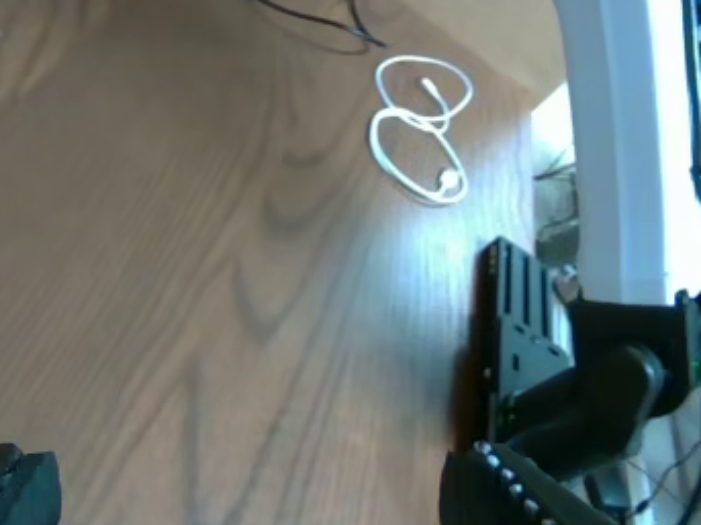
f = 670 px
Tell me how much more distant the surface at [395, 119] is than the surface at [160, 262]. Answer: 26.3 cm
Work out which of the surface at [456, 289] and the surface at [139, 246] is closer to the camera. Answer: The surface at [139, 246]
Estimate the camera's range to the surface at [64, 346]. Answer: 34.0 cm
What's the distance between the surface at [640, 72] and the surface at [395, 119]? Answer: 33.0 cm
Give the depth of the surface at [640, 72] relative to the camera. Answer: 36.1 cm
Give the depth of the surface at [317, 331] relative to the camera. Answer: 45.5 cm
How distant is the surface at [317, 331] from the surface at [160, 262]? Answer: 11.7 cm
